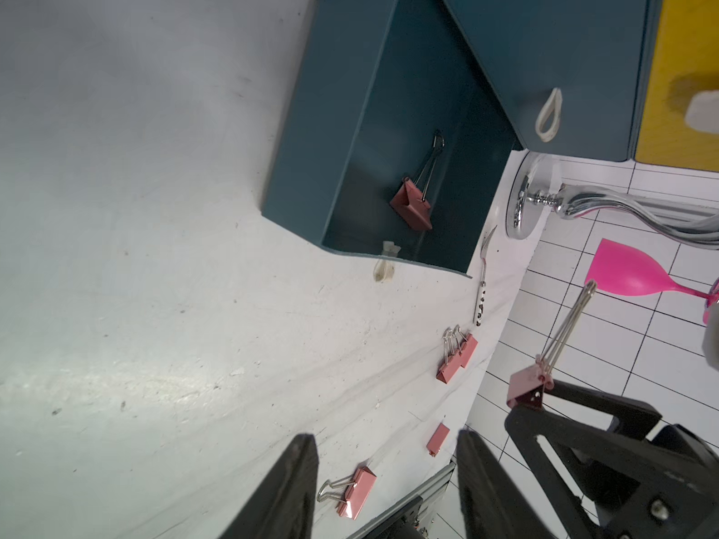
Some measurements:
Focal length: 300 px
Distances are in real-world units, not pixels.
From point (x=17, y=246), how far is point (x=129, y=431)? Around 4.0 inches, point to point.
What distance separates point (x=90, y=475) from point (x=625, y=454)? About 9.9 inches, straight-line.
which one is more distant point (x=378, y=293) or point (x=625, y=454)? Probably point (x=378, y=293).
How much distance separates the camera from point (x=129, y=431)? It's roughly 6.7 inches from the lens.
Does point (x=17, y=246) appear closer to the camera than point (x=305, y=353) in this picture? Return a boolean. True
